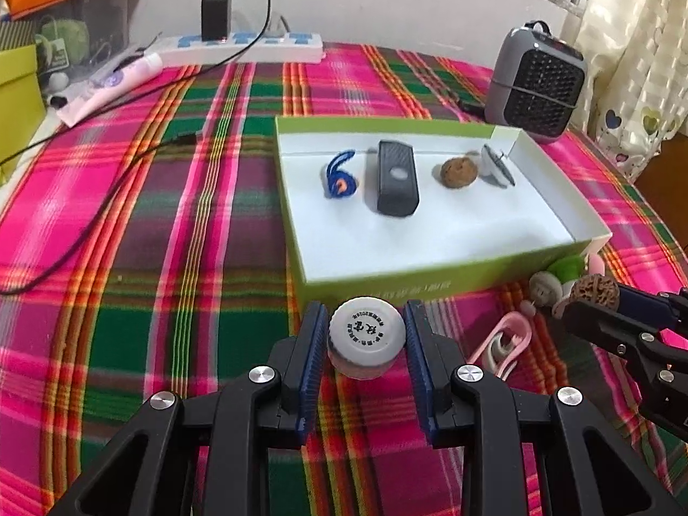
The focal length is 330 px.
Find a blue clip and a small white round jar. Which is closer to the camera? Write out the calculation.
Blue clip: pixel (338, 181), depth ≈ 22.1 cm
Small white round jar: pixel (367, 334), depth ≈ 11.0 cm
Depths: 11.0 < 22.1
Closer to the camera: small white round jar
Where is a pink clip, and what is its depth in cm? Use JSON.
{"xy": [502, 337], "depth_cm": 16.9}
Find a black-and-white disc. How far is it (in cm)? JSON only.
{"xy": [495, 166], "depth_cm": 26.4}
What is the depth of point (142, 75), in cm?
30.2
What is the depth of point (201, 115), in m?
0.28
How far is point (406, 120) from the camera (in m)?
0.26
